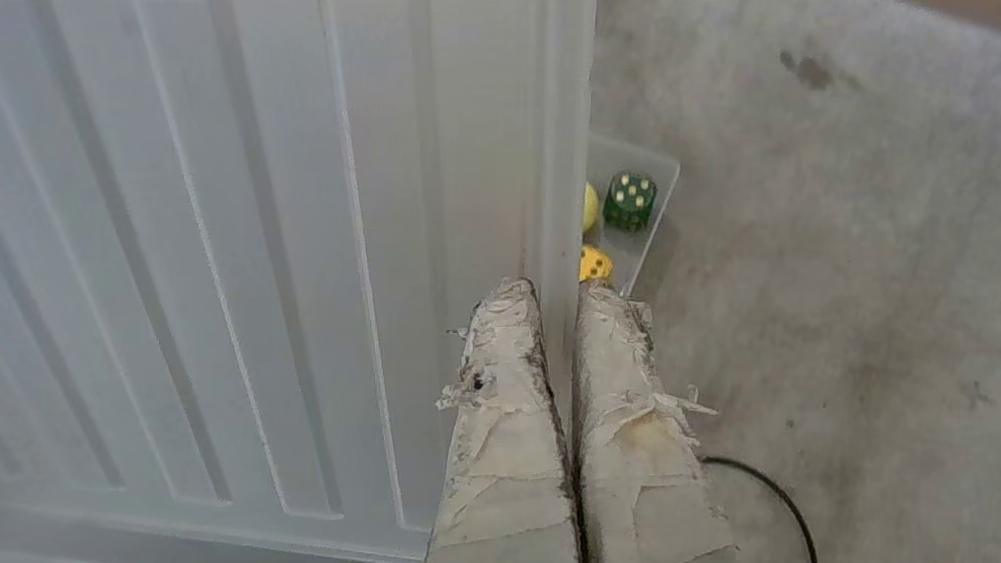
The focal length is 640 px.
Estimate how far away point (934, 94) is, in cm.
75.6
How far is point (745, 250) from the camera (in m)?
0.714
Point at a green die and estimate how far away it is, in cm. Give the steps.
Position in the image: (631, 191)
Edge pixels: (620, 228), (638, 173)
Apparent size = √((638 − 620)² + (228 − 173)²) = 58 px
Actual size ≈ 6.2 cm
Depth = focal length × actual size / apparent size = 640 × 6.2 / 58 = 68.4 cm
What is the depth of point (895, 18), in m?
0.794
